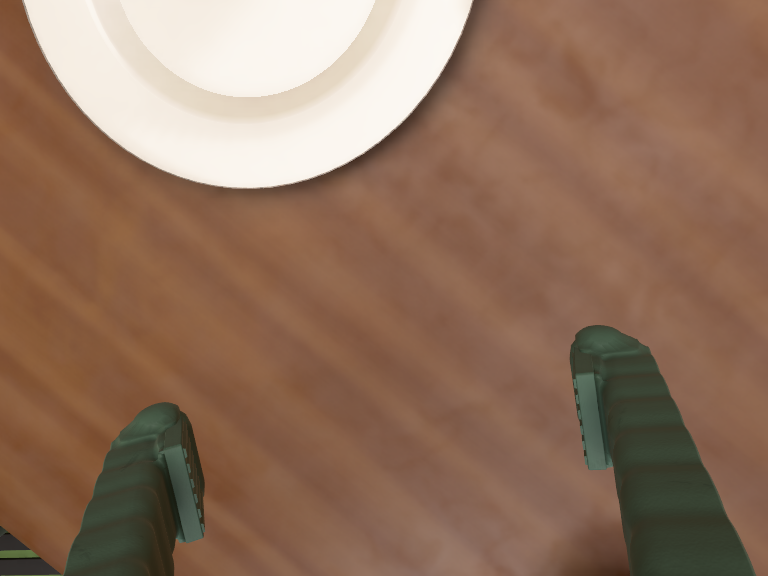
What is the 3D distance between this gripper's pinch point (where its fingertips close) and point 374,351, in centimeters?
16.3

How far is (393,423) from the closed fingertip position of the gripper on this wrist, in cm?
17.6

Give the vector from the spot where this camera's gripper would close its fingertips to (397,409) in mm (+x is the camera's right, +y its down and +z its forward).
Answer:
(9, 32, 168)

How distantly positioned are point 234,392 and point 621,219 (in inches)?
10.80

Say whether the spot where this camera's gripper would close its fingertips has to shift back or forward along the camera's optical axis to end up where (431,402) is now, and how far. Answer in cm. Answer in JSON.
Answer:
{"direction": "forward", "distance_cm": 16.4}

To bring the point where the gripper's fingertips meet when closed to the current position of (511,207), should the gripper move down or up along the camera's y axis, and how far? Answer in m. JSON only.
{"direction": "up", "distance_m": 0.097}

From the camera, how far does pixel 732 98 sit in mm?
331

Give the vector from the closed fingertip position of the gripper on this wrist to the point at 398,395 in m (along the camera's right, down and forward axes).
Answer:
(0.009, 0.023, 0.166)

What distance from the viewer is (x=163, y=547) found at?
0.16 meters

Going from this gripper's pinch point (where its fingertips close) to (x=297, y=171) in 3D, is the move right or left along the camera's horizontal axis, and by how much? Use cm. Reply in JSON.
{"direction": "left", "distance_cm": 5.2}

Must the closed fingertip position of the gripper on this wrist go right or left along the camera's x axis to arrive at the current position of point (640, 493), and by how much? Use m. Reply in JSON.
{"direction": "right", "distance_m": 0.050}

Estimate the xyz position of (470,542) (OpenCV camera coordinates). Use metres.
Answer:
(0.059, 0.173, 0.407)

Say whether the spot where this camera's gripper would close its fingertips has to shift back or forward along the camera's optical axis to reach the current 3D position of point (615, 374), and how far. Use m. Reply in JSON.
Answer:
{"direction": "back", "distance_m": 0.041}

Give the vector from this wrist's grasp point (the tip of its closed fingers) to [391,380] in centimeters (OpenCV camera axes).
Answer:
(0.5, 1.3, 16.5)

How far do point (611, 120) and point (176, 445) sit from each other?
0.29 meters

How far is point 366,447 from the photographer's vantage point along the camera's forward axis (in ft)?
1.33

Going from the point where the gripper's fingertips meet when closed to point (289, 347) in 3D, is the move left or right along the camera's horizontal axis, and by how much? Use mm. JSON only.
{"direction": "left", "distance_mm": 64}

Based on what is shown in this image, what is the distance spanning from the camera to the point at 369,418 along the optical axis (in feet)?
1.32

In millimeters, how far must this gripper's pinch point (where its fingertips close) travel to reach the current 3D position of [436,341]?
159

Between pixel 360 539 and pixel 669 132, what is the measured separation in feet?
1.08
